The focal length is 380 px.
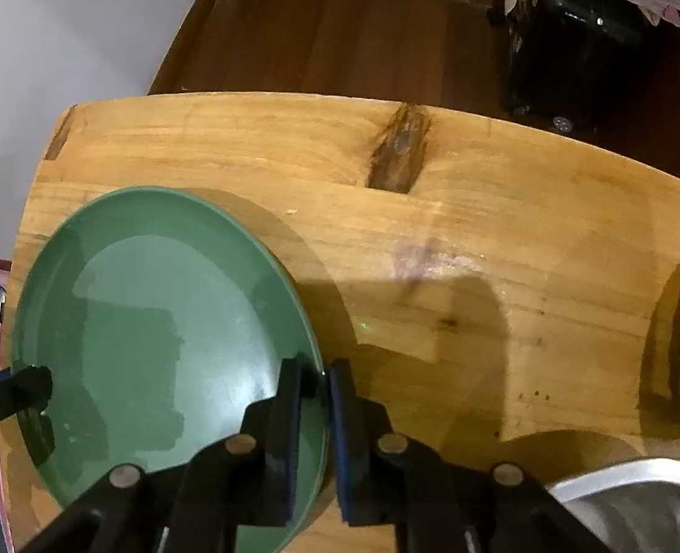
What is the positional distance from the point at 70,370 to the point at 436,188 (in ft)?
0.64

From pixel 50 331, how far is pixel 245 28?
115.5 cm

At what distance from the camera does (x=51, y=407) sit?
0.15 metres

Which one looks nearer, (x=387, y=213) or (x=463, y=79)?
(x=387, y=213)

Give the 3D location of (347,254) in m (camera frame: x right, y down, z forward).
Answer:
(0.003, -0.008, 0.142)

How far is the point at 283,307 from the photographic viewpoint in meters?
0.13

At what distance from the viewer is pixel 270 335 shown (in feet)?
0.45

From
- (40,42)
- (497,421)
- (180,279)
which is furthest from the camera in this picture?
(40,42)

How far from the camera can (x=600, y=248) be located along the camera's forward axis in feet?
0.41

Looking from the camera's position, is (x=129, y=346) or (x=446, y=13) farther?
(x=446, y=13)

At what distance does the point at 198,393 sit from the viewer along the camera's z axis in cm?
14.6

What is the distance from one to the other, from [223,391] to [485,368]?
10.2 centimetres

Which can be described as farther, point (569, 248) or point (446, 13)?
point (446, 13)

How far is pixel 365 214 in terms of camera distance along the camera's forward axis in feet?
0.47

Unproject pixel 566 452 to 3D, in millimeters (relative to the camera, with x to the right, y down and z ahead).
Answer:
(90, 69, 117)

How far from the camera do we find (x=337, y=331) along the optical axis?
0.456 feet

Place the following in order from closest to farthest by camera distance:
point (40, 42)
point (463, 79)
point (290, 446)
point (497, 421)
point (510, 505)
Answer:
point (510, 505), point (290, 446), point (497, 421), point (40, 42), point (463, 79)

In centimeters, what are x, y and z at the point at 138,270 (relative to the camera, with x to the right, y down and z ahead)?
(-8.9, -0.2, 15.0)

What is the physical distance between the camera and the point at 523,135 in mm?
136

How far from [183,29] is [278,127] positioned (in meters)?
1.14

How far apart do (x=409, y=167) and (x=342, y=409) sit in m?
0.09

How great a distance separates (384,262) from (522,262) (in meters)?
0.05

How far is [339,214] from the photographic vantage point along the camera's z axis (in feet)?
0.47
